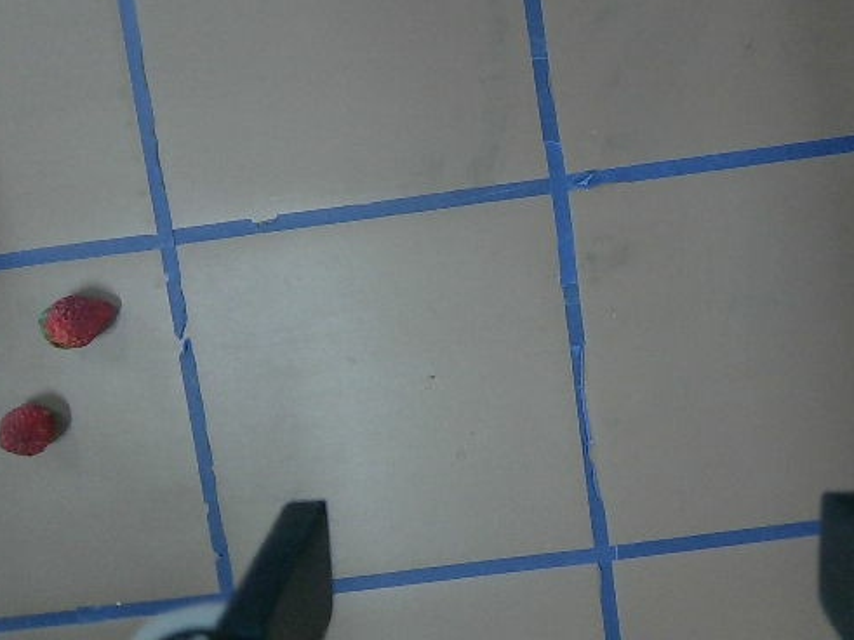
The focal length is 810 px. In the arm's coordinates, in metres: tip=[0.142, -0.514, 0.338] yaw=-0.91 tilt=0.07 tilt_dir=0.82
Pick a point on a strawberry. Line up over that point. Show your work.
Strawberry: at (75, 319)
Where the gripper would land: (540, 299)
Error right in the picture ≈ -0.276 m
Error up in the picture ≈ -0.003 m
Picture right, in the arm's axes = (cos(yaw), sin(yaw)) = (cos(-0.91), sin(-0.91)) = (0.614, -0.790)
Picture up, in the arm's axes = (-sin(yaw), cos(yaw)) = (0.790, 0.614)
Move = error right × picture right + error up × picture up = -0.276 × (0.614, -0.790) + (-0.003) × (0.790, 0.614) = (-0.172, 0.216) m
Target = tip + move = (0.142, -0.514) + (-0.172, 0.216) = (-0.030, -0.298) m
Distance to move = √((-0.172)² + 0.216²) = 0.276 m
Lined up already (within 0.02 m)? 0.276 ≥ 0.02, so no
